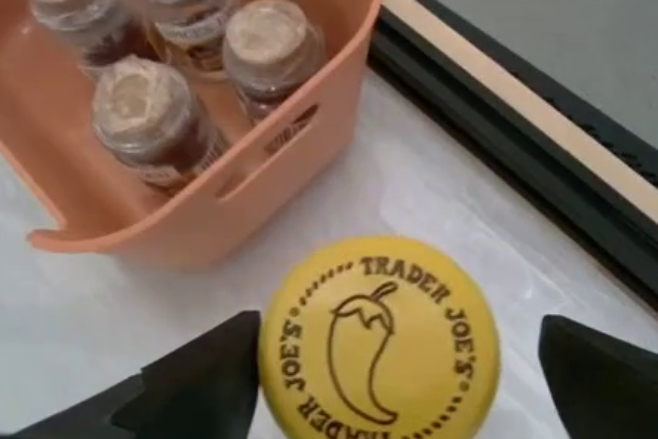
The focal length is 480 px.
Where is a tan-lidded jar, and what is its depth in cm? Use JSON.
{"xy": [153, 126], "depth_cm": 17.0}
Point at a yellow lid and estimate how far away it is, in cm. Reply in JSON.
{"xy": [380, 359], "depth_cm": 8.9}
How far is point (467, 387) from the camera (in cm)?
8.9
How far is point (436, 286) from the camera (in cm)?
9.4
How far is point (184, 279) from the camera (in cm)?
21.2
